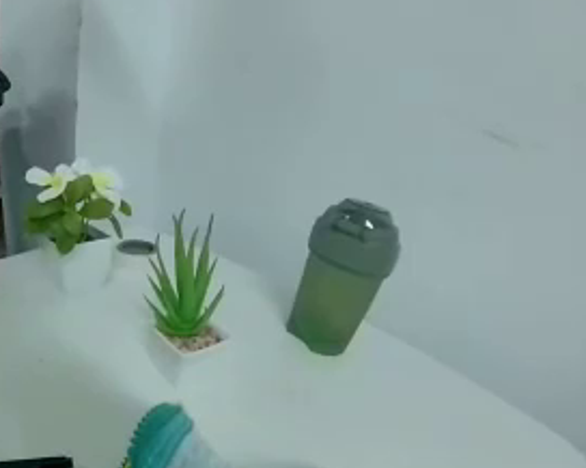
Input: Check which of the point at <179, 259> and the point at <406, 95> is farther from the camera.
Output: The point at <406, 95>.
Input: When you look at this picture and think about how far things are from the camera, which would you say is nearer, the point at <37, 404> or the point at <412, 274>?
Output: The point at <37, 404>.
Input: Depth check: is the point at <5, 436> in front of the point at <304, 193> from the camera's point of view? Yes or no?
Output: Yes.
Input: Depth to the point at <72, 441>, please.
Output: Approximately 0.146m.
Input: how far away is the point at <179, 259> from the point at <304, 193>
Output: Approximately 0.372m.
